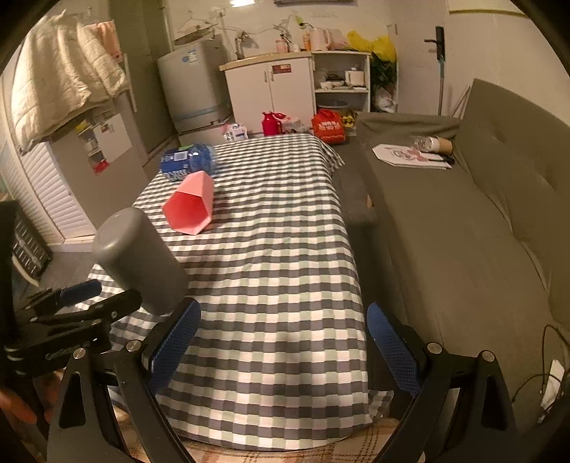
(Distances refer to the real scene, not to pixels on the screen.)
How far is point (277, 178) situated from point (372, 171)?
0.548 m

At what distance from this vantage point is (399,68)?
1322 mm

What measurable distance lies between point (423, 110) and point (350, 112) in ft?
2.397

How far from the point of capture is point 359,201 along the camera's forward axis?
1.120 meters

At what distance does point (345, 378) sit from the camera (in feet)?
0.463

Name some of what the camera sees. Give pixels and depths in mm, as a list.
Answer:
- pink hexagonal cup (191, 205): 262 mm
- checked table (285, 249): 244 mm
- grey sofa (463, 232): 476 mm
- blue bottle pack (187, 162): 361 mm

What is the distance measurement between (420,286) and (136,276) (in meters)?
0.502

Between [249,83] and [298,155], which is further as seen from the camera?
[249,83]

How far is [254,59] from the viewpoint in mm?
1313

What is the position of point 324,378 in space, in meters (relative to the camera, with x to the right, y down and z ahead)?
(0.030, 0.107, 0.144)

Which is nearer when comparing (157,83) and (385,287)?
(385,287)

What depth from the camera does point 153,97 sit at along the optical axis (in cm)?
132.4

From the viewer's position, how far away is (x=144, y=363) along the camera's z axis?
57 mm

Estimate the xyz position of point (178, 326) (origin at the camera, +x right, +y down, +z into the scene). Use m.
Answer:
(-0.046, 0.037, 0.082)

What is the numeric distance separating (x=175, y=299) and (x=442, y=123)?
3.960ft

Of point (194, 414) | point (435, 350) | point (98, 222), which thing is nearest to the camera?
point (435, 350)

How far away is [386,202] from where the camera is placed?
0.627 metres

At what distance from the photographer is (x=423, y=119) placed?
77.8 centimetres
